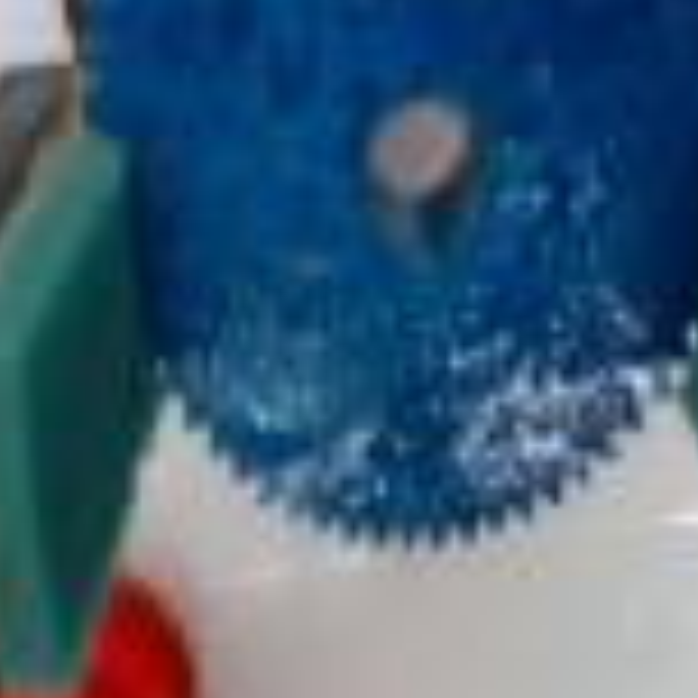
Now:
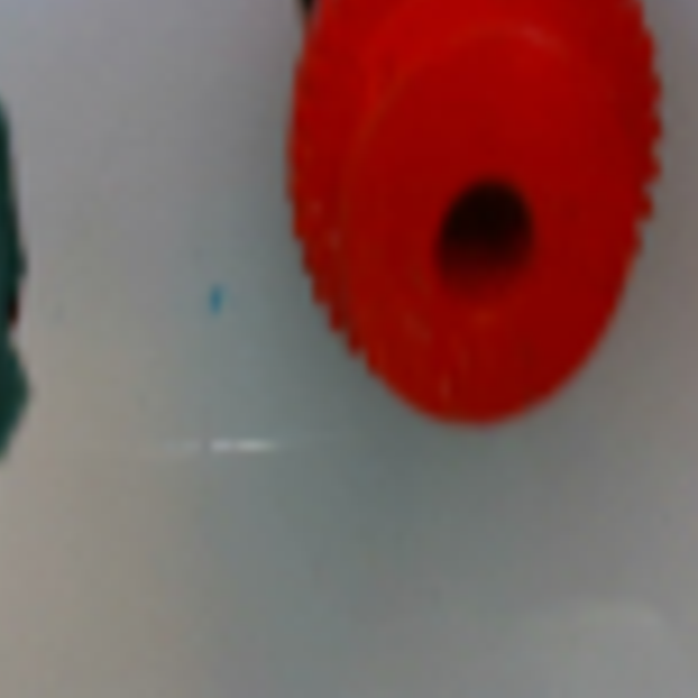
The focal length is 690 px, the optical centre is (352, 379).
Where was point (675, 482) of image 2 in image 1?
out of view
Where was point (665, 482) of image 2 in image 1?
out of view
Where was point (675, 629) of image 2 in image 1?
out of view
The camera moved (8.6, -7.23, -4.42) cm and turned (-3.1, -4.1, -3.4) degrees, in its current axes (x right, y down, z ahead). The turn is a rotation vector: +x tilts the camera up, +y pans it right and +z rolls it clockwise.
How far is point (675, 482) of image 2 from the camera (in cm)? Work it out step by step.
Same point in image 1: out of view, so can't triangulate
Estimated depth: about 33.5 cm
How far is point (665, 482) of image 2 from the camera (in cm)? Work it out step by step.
Same point in image 1: out of view, so can't triangulate
Estimated depth: about 33.3 cm
